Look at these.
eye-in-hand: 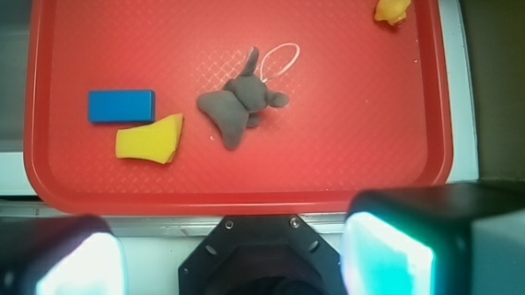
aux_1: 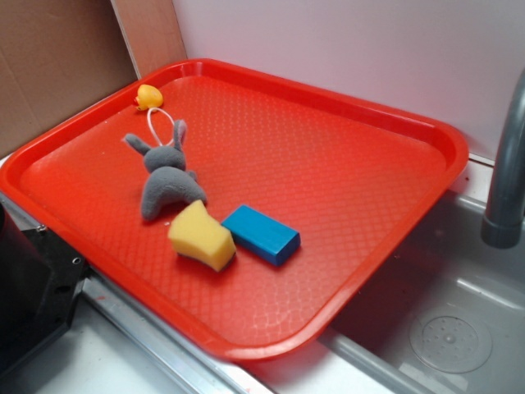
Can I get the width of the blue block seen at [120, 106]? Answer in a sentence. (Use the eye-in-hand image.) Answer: Side to side, the width of the blue block seen at [120, 106] is about 3.0 centimeters.
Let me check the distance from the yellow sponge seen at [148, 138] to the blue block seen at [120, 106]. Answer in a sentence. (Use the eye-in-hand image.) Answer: From the yellow sponge seen at [148, 138] to the blue block seen at [120, 106] it is 4.5 centimeters.
